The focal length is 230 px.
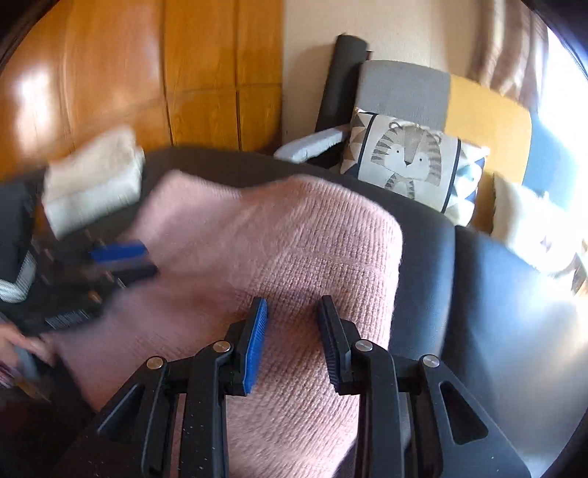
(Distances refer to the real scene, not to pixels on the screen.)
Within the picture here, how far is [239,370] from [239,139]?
3.730ft

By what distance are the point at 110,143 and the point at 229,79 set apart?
70.2 cm

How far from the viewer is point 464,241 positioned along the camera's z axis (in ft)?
0.940

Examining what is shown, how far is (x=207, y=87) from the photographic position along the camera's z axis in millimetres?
733

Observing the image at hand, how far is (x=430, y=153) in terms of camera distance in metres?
0.578

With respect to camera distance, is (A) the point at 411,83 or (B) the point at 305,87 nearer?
(A) the point at 411,83

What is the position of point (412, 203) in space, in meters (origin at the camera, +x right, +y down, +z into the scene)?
(0.220, -0.073, 0.361)

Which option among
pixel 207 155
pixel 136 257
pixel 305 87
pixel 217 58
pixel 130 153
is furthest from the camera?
pixel 305 87

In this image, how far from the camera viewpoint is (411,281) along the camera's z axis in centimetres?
23.3

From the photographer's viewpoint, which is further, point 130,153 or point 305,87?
point 305,87

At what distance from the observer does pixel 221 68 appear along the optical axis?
2.393ft

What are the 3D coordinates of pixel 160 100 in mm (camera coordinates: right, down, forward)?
(-475, -525, 601)

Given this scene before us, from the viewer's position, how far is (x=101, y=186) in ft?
0.997

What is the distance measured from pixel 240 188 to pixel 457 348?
417mm

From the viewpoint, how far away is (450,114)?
1.807 feet

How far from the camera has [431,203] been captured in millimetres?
606

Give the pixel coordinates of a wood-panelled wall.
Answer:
(110, 74)

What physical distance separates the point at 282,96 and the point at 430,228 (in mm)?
1204

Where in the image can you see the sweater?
(276, 239)
